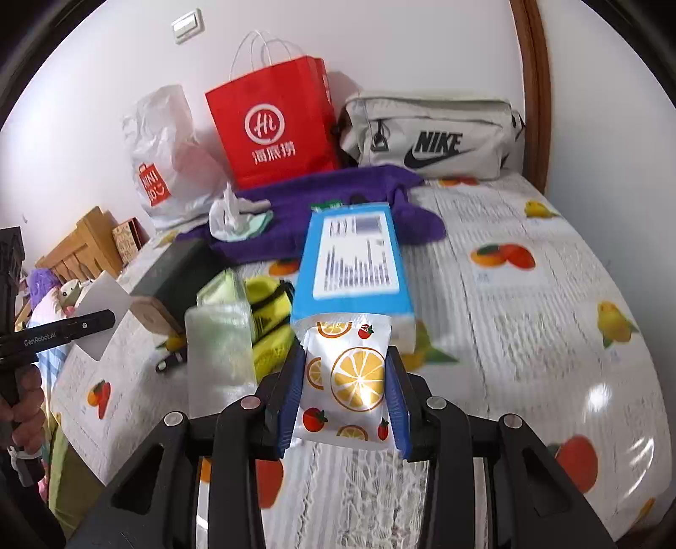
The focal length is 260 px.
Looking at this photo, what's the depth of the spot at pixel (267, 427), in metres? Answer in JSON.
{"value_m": 0.067}

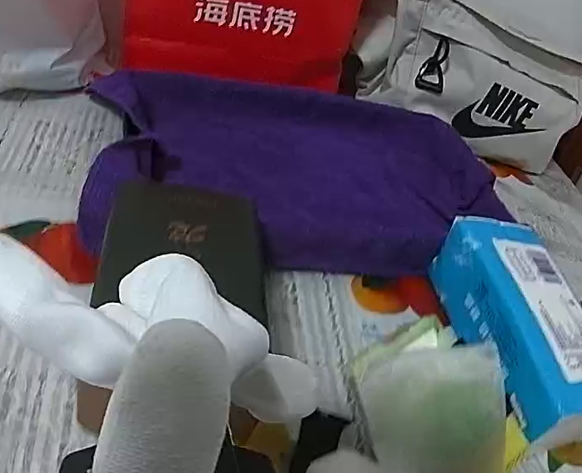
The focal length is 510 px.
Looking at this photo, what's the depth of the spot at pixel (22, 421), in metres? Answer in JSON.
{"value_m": 0.202}

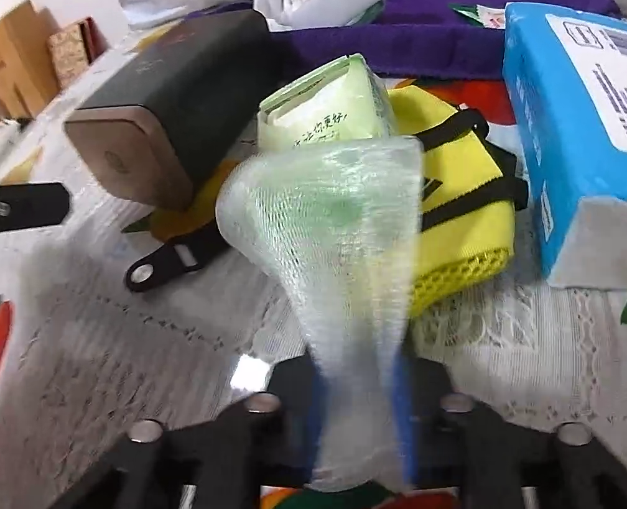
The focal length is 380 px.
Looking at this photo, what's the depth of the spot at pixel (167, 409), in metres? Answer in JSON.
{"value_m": 0.135}

